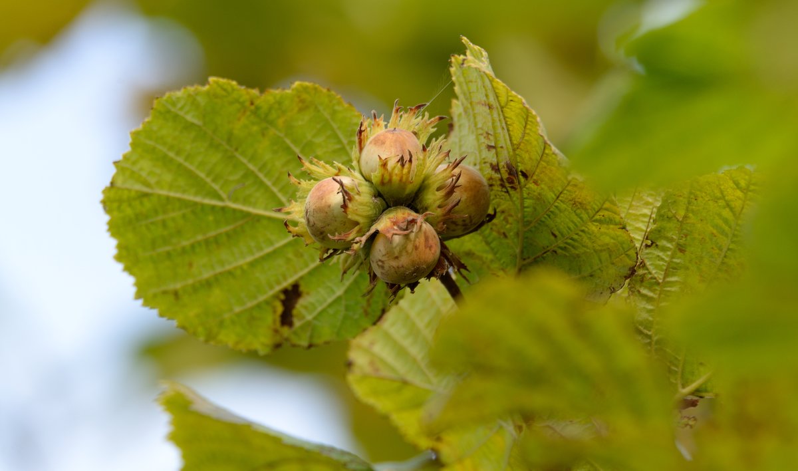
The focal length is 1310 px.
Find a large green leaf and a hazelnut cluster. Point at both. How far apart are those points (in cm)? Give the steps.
Large green leaf: pixel (235, 218), depth ≈ 35.0 cm
Hazelnut cluster: pixel (390, 202), depth ≈ 28.7 cm
Offset in the image plane ≈ 4.2 cm
Depth offset = 35.0 − 28.7 = 6.3 cm
Total distance = √(offset in the image plane² + depth offset²) = √(4.2² + 6.3²) = 7.6 cm
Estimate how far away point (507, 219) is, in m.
0.304
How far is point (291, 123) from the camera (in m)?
0.340
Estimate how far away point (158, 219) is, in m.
0.347
